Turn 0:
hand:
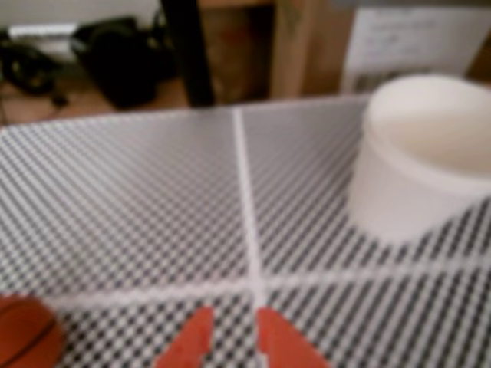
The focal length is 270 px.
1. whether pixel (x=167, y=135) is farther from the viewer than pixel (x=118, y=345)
yes
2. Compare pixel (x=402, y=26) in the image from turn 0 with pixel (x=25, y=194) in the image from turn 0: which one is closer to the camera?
Going with pixel (x=25, y=194) in the image from turn 0.
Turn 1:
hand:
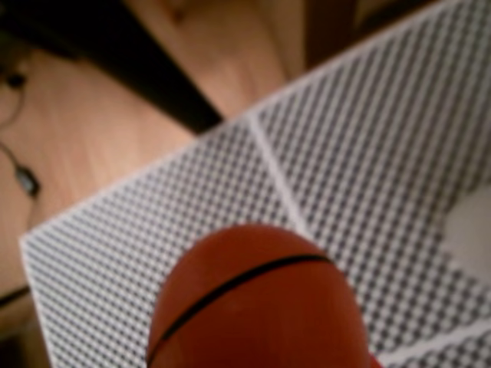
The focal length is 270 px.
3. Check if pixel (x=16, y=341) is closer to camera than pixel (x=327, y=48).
no
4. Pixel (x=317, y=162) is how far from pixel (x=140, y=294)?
7.8 in
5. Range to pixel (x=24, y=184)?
Looks like 40.6 in.
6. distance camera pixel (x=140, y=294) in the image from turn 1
About 9.7 in.
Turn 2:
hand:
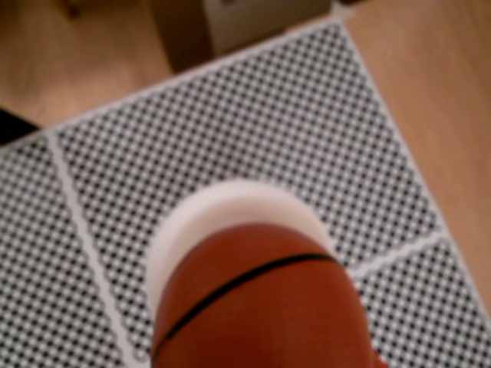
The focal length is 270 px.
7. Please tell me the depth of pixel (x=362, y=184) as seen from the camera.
About 9.2 in.
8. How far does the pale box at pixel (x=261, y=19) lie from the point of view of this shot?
14.1 in or so.
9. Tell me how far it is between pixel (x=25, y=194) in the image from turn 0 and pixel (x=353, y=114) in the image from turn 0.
Estimated: 12.2 in.
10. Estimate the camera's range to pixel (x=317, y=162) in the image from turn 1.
It's roughly 8.5 in from the lens.
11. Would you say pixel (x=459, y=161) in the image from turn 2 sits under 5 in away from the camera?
no
